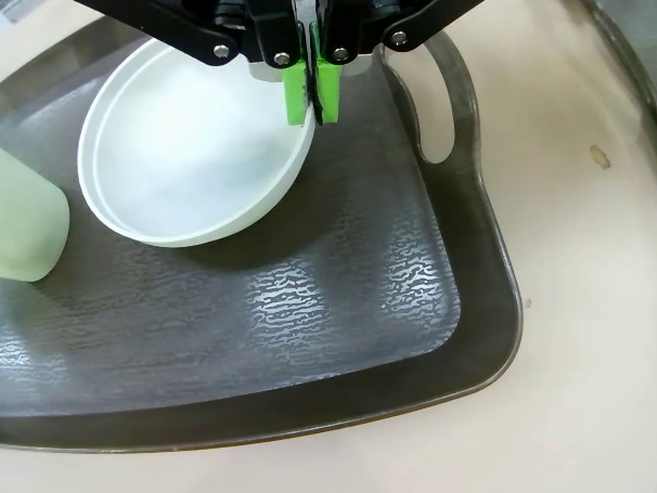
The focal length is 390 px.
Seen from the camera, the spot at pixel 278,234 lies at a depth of 192 mm.
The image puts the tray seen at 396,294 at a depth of 178 mm.
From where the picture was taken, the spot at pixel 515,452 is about 155 mm away.
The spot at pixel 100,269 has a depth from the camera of 200 mm.
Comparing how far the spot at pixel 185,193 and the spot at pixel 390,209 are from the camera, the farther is the spot at pixel 390,209.
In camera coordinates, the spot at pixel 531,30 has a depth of 209 mm.
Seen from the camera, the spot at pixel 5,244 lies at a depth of 159 mm.
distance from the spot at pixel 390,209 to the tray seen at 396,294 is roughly 41 mm
